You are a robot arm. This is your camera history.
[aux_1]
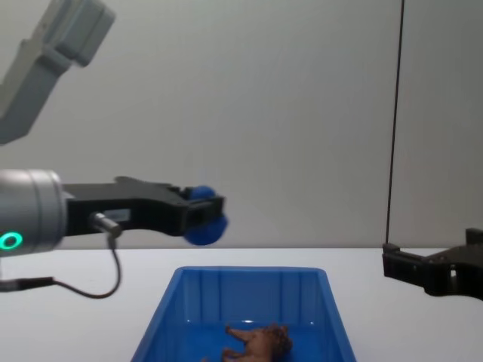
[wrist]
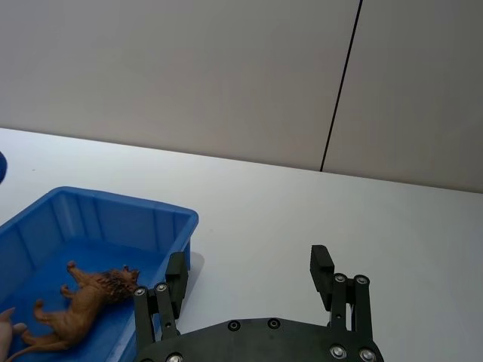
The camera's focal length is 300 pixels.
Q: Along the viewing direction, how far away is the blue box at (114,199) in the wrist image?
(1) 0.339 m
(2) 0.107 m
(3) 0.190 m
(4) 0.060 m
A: 1
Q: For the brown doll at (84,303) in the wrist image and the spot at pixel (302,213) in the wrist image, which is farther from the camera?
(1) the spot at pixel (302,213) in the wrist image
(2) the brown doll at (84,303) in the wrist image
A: 1
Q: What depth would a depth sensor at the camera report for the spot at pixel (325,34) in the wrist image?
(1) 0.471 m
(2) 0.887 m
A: 1
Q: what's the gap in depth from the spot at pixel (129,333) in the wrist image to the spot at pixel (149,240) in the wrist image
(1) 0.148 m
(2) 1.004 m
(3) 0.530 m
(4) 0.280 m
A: 1
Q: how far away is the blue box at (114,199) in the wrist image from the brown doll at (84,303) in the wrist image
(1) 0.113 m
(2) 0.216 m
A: 1
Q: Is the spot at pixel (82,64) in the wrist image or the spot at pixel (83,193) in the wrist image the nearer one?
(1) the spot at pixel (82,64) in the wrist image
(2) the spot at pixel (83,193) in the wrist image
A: 2
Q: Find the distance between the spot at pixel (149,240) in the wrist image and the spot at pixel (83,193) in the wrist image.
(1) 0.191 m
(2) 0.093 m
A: 2
